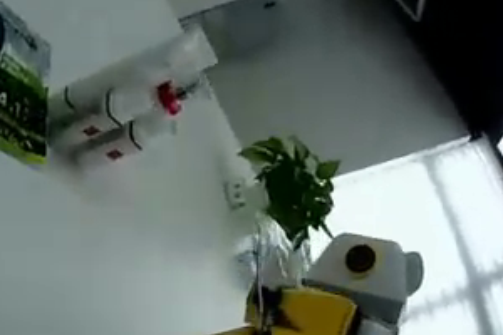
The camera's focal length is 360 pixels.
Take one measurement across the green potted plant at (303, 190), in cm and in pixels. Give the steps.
True size ≈ 35.7 cm
Opposite edges: (280, 136), (321, 229)
Size in pixels = √((321 - 280)² + (229 - 136)²) = 102 px
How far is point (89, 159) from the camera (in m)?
0.351
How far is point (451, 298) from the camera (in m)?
2.154
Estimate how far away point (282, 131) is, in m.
2.882
